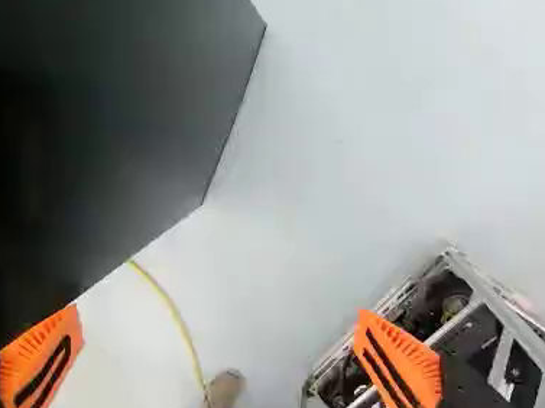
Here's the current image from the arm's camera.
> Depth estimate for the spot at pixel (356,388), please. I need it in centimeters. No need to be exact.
85 centimeters
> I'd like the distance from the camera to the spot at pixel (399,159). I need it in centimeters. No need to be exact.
87 centimeters
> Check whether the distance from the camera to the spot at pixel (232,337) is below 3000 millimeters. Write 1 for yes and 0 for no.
1
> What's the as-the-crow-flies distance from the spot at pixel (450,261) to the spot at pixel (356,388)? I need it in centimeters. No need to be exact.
38 centimeters
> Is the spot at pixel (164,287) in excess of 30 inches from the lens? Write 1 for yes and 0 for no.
1
